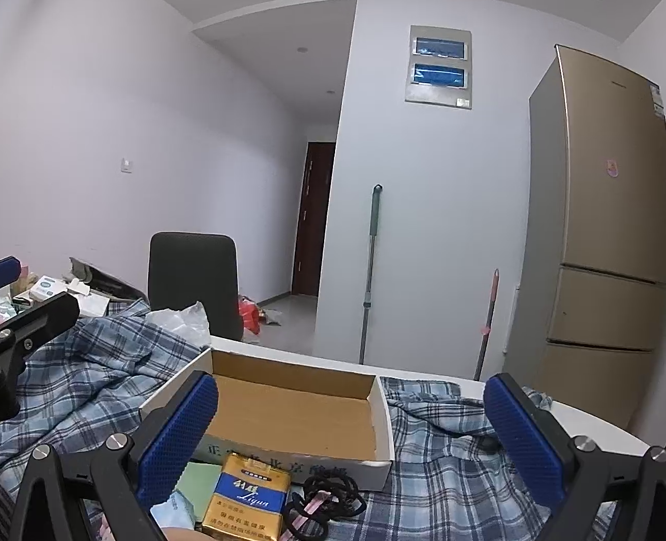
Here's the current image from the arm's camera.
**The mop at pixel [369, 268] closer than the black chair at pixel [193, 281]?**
no

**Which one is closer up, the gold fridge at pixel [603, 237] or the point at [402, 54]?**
the gold fridge at pixel [603, 237]

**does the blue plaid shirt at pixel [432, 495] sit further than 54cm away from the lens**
no

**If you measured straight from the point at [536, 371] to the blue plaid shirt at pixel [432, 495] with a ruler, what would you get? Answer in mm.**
905mm

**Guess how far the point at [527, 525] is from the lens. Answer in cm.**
17cm

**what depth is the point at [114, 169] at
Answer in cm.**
151cm

